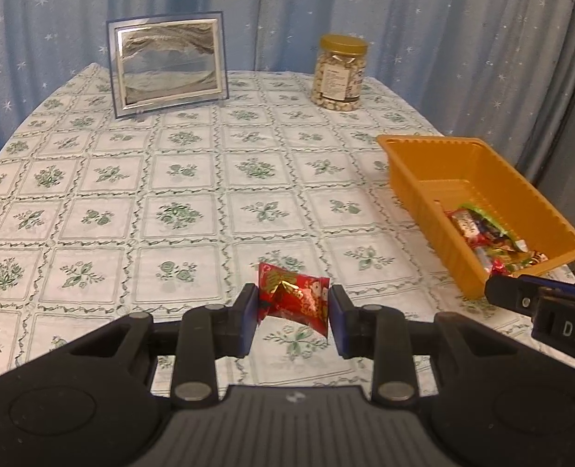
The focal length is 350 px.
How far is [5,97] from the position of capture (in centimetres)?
67.0

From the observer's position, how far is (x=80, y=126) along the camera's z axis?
0.51 m

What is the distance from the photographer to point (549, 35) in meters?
0.84

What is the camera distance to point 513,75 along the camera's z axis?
1.01 metres

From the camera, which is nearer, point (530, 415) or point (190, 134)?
point (530, 415)

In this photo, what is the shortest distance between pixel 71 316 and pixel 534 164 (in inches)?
61.52

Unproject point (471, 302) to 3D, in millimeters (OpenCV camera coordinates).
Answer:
(197, 77, 331)

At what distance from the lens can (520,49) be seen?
94.1 cm

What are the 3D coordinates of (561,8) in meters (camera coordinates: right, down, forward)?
(0.989, -0.787, 0.746)

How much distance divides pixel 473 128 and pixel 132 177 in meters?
1.26

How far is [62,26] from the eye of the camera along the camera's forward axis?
61.3 centimetres

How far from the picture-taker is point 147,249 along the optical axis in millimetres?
343

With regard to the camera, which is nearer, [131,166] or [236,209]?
[236,209]

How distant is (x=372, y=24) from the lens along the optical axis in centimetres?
77.1

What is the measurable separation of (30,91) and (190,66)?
0.57m

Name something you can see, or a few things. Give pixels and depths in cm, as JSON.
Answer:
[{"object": "red snack packet", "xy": [295, 296], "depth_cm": 14.8}, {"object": "tray", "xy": [424, 145], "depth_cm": 46.9}, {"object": "floral tablecloth", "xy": [193, 211], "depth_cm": 39.3}, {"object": "gold lid", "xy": [344, 44], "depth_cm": 57.2}]

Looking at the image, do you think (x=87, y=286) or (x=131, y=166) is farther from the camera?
(x=131, y=166)

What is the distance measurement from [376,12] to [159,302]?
2.780 ft
